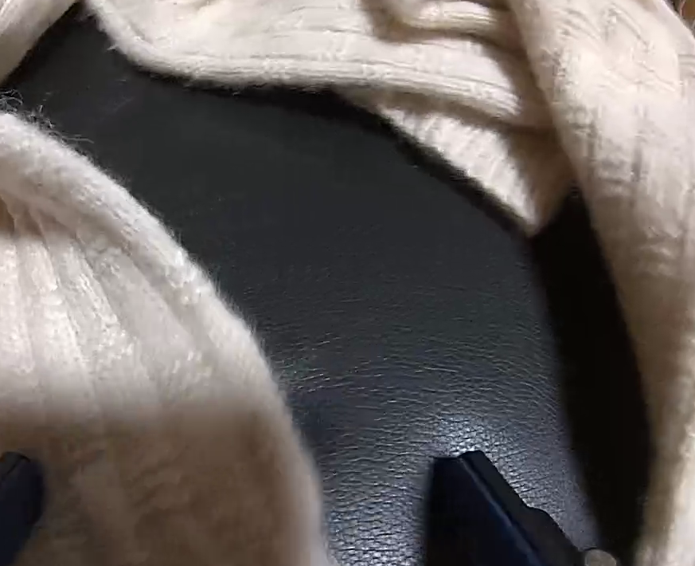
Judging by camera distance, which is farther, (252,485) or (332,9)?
(332,9)

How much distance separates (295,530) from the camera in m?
0.099

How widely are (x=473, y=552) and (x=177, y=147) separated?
14.7 cm

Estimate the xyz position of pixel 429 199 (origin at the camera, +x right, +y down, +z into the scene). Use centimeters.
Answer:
(2.6, -2.6, 15.3)

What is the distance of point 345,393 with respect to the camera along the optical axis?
4.77 inches

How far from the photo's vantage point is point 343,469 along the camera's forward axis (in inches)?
4.35

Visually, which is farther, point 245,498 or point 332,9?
point 332,9

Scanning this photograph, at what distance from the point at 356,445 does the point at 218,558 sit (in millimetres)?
42

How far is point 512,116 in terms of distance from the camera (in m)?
0.149

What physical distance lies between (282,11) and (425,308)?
0.391ft

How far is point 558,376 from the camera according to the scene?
0.128 metres

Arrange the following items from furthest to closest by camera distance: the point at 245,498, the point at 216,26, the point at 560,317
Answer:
the point at 216,26 → the point at 560,317 → the point at 245,498

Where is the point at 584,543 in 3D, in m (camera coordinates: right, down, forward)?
(0.067, 0.064, 0.105)

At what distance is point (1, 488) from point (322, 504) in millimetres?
72

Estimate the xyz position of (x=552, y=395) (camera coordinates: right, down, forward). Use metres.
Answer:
(0.058, 0.029, 0.125)

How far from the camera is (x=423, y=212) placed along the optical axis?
5.91 inches

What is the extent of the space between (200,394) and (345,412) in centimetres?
3.6

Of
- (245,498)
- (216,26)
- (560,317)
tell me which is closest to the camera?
(245,498)

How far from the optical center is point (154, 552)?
94mm

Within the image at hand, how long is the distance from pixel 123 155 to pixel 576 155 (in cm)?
14.7

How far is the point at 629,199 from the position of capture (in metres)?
0.114

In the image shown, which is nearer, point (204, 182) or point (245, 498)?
point (245, 498)

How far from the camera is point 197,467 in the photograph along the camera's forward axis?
0.336 ft
